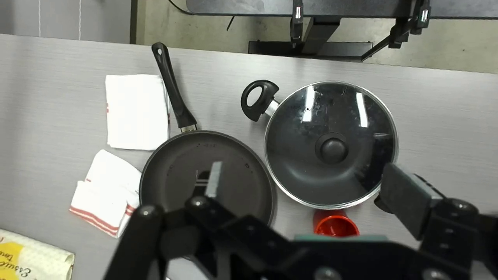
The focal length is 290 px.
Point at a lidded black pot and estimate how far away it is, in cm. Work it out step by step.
Position in the image: (330, 116)
Edges: (264, 144), (398, 146)
Apparent span = √((398 - 264)² + (146 - 144)²) = 134 px
True span ≈ 24.7 cm
Distance = focal length · true span / apparent span = 290 · 24.7 / 134 = 53.5 cm
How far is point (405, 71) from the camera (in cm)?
59.5
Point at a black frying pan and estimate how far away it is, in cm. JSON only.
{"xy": [245, 170], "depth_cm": 67.7}
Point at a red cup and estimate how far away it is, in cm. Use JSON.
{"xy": [336, 225], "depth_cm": 63.5}
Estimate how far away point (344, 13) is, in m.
0.516
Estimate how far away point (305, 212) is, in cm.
67.4
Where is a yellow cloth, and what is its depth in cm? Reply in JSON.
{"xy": [35, 256], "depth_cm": 71.6}
